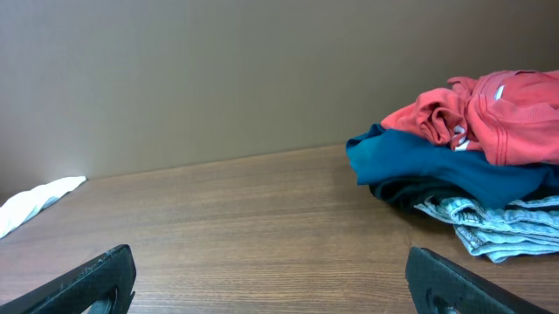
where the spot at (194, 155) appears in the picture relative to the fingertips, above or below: above
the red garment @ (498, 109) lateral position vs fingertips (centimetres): 23.8 right
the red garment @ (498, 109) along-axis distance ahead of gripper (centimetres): 22.7
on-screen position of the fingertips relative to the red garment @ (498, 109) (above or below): below
